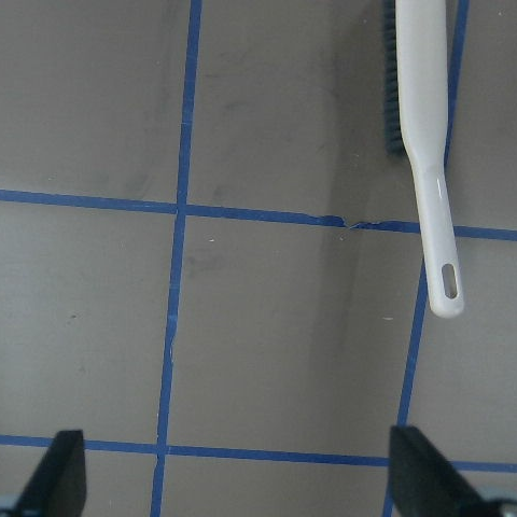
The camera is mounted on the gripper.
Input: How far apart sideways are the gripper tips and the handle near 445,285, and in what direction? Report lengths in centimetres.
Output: 18.5 cm right
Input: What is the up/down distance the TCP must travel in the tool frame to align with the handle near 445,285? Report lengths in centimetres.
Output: 1.4 cm up
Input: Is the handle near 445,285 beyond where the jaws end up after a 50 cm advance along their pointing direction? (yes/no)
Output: no
